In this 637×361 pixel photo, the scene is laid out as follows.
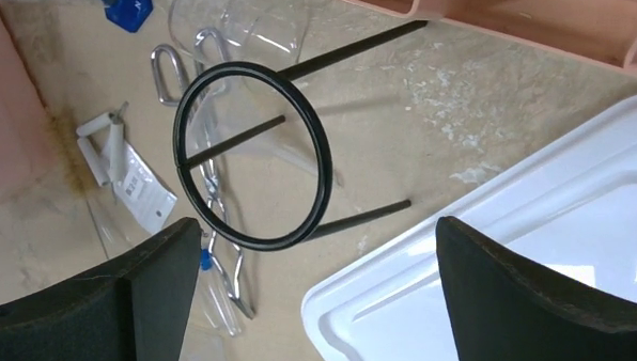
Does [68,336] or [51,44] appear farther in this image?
[51,44]

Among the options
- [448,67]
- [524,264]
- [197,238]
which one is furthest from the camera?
[448,67]

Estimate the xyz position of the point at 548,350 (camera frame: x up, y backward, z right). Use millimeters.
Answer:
(-28, -76, 38)

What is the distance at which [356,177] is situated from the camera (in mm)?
315

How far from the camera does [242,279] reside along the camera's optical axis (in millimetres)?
397

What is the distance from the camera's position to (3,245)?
0.601 metres

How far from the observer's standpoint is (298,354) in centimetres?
38.8

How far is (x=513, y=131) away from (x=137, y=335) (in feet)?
0.737

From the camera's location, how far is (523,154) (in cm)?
25.8

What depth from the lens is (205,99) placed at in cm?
36.1

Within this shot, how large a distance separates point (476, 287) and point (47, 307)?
3.53 inches

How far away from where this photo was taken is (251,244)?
20.8cm

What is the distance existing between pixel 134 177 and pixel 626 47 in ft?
1.255

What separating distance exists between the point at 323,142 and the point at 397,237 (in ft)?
0.480

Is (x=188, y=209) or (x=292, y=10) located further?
(x=188, y=209)

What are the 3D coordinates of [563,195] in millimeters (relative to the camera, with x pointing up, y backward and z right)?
(-8, -238, 127)

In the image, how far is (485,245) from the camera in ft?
0.373

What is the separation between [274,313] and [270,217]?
87 millimetres

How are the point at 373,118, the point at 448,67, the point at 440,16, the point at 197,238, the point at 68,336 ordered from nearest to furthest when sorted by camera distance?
the point at 68,336, the point at 197,238, the point at 440,16, the point at 448,67, the point at 373,118

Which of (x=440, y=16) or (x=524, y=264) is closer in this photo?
(x=524, y=264)

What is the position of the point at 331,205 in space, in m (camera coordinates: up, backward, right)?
(-0.018, -0.331, 0.010)

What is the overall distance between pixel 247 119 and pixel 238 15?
0.073 metres

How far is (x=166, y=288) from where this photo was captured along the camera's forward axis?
0.379 feet
